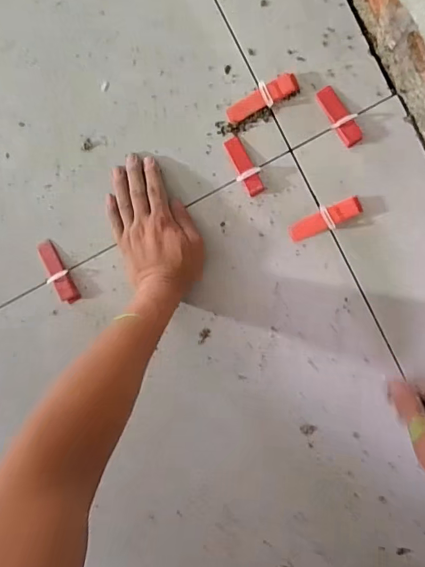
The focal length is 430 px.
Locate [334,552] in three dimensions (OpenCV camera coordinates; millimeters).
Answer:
(156, 344, 553)

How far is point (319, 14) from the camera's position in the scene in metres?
0.478

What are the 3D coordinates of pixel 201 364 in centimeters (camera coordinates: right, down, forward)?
(-1.5, 10.4, 55.2)

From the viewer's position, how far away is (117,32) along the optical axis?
0.511 meters

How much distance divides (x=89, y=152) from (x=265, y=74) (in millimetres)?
238

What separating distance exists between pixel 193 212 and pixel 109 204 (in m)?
0.105

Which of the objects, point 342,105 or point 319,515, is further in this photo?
point 319,515

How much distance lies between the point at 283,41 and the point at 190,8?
0.388 feet

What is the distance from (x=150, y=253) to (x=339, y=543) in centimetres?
43.7

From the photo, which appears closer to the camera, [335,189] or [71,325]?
[335,189]

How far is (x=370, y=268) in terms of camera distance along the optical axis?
511mm

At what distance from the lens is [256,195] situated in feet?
1.688

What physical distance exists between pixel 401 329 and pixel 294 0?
0.406m

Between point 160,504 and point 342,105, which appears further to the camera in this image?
point 160,504

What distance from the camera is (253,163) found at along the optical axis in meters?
0.508

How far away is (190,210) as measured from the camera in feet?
1.728

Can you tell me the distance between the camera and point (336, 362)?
1.737ft

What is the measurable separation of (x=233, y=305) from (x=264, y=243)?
87 mm

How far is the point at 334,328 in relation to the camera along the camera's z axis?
525 mm

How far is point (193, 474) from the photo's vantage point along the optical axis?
57.5 centimetres

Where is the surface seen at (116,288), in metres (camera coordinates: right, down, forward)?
(-0.125, 0.006, 0.557)
